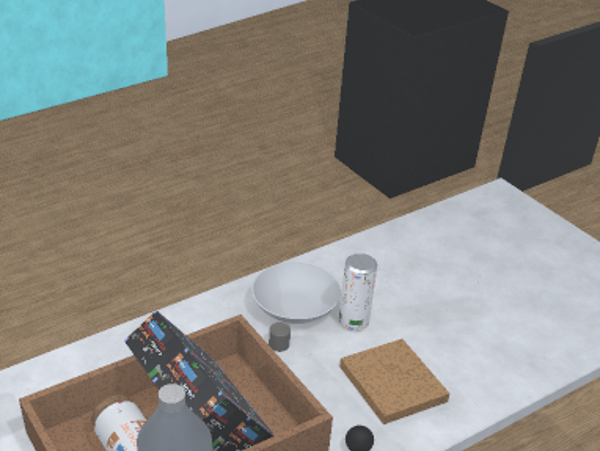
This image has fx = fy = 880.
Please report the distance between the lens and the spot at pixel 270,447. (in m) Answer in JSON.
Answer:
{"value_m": 1.21}
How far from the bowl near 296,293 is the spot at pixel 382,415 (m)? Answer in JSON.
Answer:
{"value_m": 0.33}
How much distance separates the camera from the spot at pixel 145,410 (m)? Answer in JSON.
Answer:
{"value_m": 1.34}
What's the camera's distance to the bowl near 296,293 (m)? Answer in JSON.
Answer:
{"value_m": 1.59}
